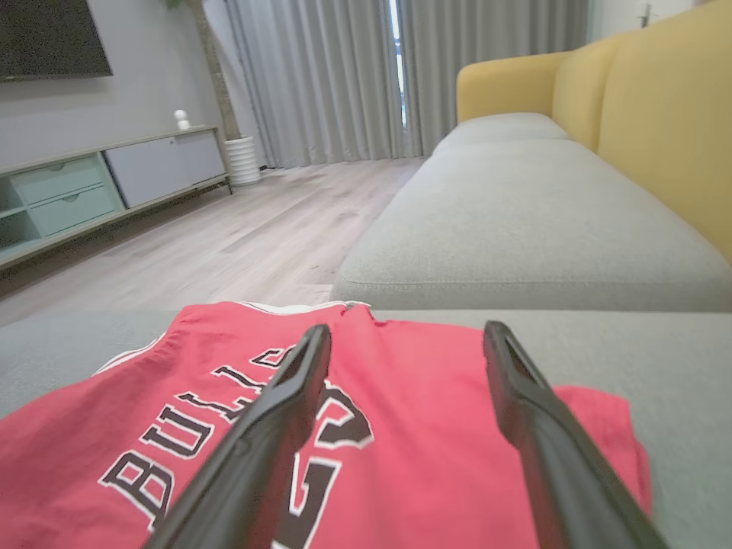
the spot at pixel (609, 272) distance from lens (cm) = 44.2
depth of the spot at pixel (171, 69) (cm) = 292.9
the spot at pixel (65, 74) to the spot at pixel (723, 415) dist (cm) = 291.3
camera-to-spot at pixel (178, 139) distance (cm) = 253.4
